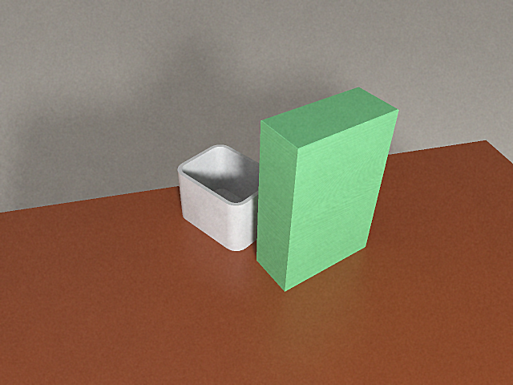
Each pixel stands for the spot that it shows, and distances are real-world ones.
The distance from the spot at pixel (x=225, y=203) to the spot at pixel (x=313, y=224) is 4.9 inches.
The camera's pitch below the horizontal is 40°.
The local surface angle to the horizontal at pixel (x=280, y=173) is 90°.
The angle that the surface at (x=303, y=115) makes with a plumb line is 90°.
